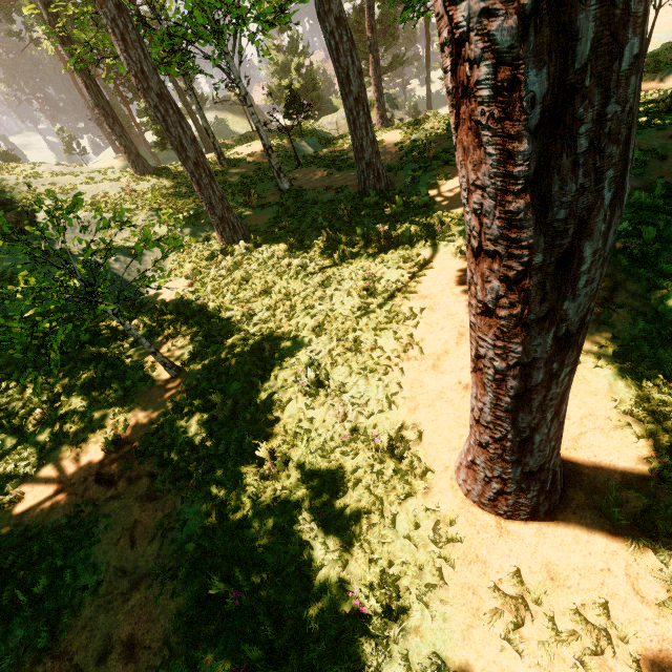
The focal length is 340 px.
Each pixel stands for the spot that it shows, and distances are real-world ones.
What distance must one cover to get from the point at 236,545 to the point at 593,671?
478 centimetres

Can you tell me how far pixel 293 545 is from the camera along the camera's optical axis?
5.30m

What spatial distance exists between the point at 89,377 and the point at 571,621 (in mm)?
11176

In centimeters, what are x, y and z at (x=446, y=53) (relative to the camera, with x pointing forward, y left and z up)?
(159, -52, 134)

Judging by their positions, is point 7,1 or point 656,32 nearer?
point 7,1

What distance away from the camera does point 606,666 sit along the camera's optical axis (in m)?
3.45

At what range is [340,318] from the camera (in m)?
9.04

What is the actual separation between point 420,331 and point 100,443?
26.8 ft

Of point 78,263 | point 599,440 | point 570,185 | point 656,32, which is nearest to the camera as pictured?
point 570,185

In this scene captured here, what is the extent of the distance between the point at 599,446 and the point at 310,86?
49772mm

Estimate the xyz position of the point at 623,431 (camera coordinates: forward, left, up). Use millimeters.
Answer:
(4871, -4163, -1378)

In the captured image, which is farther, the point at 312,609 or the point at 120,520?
the point at 120,520

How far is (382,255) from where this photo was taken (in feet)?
34.2

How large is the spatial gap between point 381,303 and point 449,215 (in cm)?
426

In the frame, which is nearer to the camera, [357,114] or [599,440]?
[599,440]

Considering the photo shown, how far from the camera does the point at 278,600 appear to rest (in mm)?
4855

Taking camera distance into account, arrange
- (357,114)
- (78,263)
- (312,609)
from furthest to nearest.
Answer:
(78,263) → (357,114) → (312,609)

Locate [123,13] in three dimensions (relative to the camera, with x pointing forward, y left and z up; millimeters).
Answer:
(9727, 6155, 9347)

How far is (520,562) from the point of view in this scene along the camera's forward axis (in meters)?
4.28

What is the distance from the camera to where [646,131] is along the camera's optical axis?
10.9 m

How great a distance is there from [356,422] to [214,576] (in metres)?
3.29

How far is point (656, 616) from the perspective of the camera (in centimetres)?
353

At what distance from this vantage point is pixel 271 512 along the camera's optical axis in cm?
577
